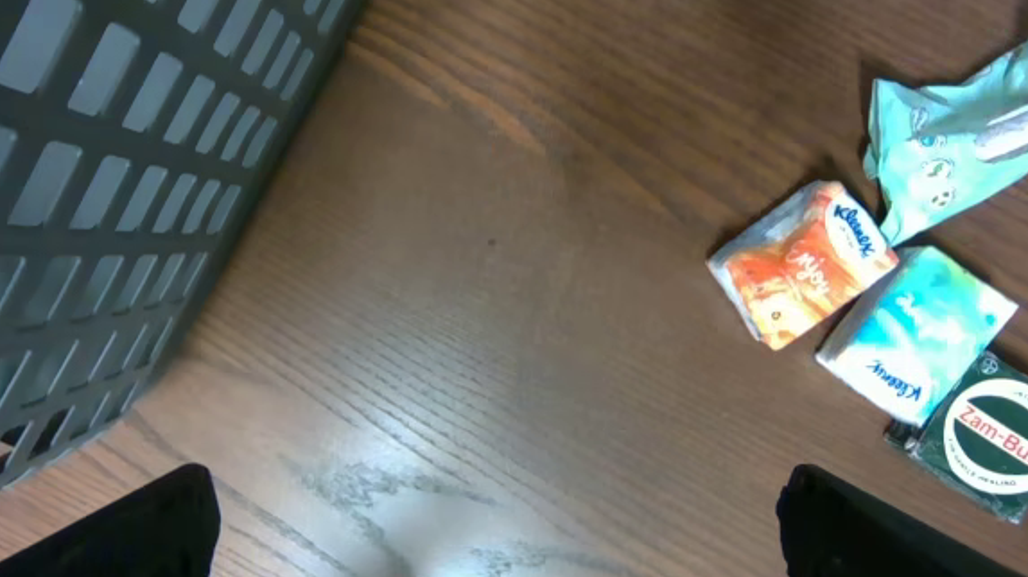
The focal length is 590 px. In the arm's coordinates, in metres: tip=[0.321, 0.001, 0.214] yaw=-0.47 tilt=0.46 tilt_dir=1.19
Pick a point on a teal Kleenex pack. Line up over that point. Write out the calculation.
Teal Kleenex pack: at (921, 327)
Spot straight below the gripper: (508, 357)
Error right in the picture: about 0.195 m
Error up in the picture: about 0.020 m
Picture right, in the arm's axes = (cos(yaw), sin(yaw)) = (cos(-0.47), sin(-0.47)) = (0.892, -0.453)
Picture up, in the arm's axes = (-sin(yaw), cos(yaw)) = (0.453, 0.892)
Move = error right * picture right + error up * picture up = 0.195 * (0.892, -0.453) + 0.020 * (0.453, 0.892) = (0.183, -0.070) m
Target = tip + move = (0.321, 0.001) + (0.183, -0.070) = (0.504, -0.069) m
Distance to move = sqrt(0.183^2 + (-0.070)^2) = 0.196 m
Lined up before the move (within 0.02 m)? 0.196 >= 0.02, so no
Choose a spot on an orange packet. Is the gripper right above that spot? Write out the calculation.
Orange packet: at (808, 257)
Spot straight below the gripper: (508, 357)
Error right in the picture: about 0.141 m
Error up in the picture: about 0.052 m
Picture right, in the arm's axes = (cos(yaw), sin(yaw)) = (cos(-0.47), sin(-0.47)) = (0.892, -0.453)
Picture up, in the arm's axes = (-sin(yaw), cos(yaw)) = (0.453, 0.892)
Move = error right * picture right + error up * picture up = 0.141 * (0.892, -0.453) + 0.052 * (0.453, 0.892) = (0.149, -0.017) m
Target = tip + move = (0.321, 0.001) + (0.149, -0.017) = (0.470, -0.016) m
Distance to move = sqrt(0.149^2 + (-0.017)^2) = 0.150 m
Lined up (within 0.02 m)? 0.150 >= 0.02, so no
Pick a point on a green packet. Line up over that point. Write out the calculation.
Green packet: at (987, 443)
Spot straight below the gripper: (508, 357)
Error right in the picture: about 0.231 m
Error up in the picture: about -0.036 m
Picture right, in the arm's axes = (cos(yaw), sin(yaw)) = (cos(-0.47), sin(-0.47)) = (0.892, -0.453)
Picture up, in the arm's axes = (-sin(yaw), cos(yaw)) = (0.453, 0.892)
Move = error right * picture right + error up * picture up = 0.231 * (0.892, -0.453) + (-0.036) * (0.453, 0.892) = (0.190, -0.137) m
Target = tip + move = (0.321, 0.001) + (0.190, -0.137) = (0.511, -0.136) m
Distance to move = sqrt(0.190^2 + (-0.137)^2) = 0.234 m
Lined up before the move (within 0.02 m)? 0.234 >= 0.02, so no
